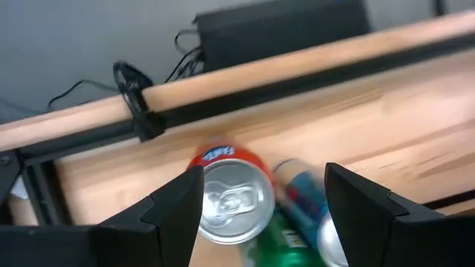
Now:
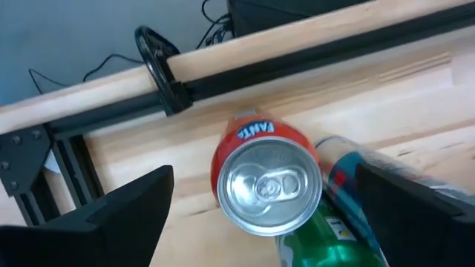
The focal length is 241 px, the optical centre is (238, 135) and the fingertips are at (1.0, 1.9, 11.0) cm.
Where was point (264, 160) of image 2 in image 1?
[225, 178]
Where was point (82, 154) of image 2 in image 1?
[52, 179]
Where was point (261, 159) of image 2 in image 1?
[223, 177]
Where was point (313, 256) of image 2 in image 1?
[271, 261]
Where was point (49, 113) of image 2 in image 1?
[20, 139]
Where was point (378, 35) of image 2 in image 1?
[323, 74]
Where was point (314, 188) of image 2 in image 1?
[268, 201]
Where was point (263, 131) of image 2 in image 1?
[225, 154]
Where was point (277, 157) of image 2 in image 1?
[236, 176]
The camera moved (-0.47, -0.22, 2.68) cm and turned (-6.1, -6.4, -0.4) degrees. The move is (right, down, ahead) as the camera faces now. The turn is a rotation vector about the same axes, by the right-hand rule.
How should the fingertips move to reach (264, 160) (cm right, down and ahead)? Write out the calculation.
Same point in image 1: (225, 178)
Lens distortion: small
Without the rotation = (225, 178) rotated by (6.1, 6.4, 0.4) degrees = (252, 152)
Parallax in x = 252 − 264 = -12 px
Pixels from centre = 252 − 238 = 14 px
Depth = (focal length × move right − pixels from centre × move ahead) / parallax = (241 × (-0.47) − 14 × 2.68) / (-12) = (-113.27 − 37.52) / (-12) = -150.79 / (-12) = 12.6 cm
Right of the camera = (x − centre x) × depth / focal length = (264 − 238) × 12.6 / 241 = 1.4 cm
Down from the camera = (y − centre y) × depth / focal length = (160 − 135) × 12.6 / 241 = 1.3 cm
Offset = (right, down, depth) − fingertips = (1.4, 1.3, 12.6) − (1.0, 1.9, 11.0) = (0.4, -0.6, 1.6) cm
If I closed now, would that point be between the fingertips? no
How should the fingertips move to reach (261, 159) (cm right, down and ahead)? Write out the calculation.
Same point in image 1: (223, 177)
Lens distortion: small
Without the rotation = (223, 177) rotated by (6.1, 6.4, 0.4) degrees = (250, 151)
Parallax in x = 250 − 261 = -11 px
Pixels from centre = 250 − 238 = 12 px
Depth = (focal length × move right − pixels from centre × move ahead) / parallax = (241 × (-0.47) − 12 × 2.68) / (-11) = (-113.27 − 32.16) / (-11) = -145.43 / (-11) = 13.2 cm
Right of the camera = (x − centre x) × depth / focal length = (261 − 238) × 13.2 / 241 = 1.3 cm
Down from the camera = (y − centre y) × depth / focal length = (159 − 135) × 13.2 / 241 = 1.3 cm
Offset = (right, down, depth) − fingertips = (1.3, 1.3, 13.2) − (1.0, 1.9, 11.0) = (0.3, -0.6, 2.2) cm
If I closed now, would that point be between the fingertips? no
